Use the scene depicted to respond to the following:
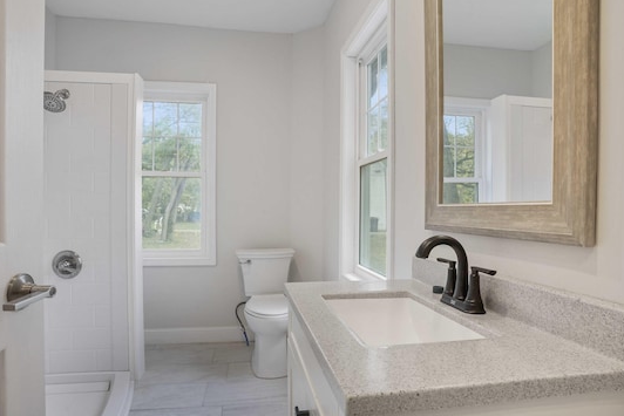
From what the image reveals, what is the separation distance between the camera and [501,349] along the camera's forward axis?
0.70 metres

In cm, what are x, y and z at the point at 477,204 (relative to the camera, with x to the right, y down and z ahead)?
(47, -1, 106)

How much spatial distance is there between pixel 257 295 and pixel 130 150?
1.31m

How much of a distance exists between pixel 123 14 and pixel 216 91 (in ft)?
2.82

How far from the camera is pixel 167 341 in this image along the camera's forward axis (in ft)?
9.56

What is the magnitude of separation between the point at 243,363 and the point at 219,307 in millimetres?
581

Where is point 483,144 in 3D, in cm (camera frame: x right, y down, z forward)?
(49, -18, 106)

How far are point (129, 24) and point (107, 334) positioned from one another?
2.31m

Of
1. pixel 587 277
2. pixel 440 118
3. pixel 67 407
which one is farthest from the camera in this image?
pixel 67 407

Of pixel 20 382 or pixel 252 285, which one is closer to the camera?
pixel 20 382

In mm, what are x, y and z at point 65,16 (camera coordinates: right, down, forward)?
(-1889, -1461, 2749)

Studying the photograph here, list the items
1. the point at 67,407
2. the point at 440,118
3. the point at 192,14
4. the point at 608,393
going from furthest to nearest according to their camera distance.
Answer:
the point at 192,14 → the point at 67,407 → the point at 440,118 → the point at 608,393

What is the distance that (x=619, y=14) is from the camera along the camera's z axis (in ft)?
2.28

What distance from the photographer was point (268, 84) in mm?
3035

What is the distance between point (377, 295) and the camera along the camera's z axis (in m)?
1.14

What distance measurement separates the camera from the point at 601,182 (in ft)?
2.40

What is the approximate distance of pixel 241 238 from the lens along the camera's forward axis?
3002 millimetres

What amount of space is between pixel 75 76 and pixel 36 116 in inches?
61.3

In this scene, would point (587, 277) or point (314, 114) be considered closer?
point (587, 277)

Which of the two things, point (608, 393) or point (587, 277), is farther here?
point (587, 277)

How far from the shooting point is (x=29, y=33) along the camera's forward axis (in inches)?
32.9

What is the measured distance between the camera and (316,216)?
2990 mm

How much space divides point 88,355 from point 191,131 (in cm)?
179
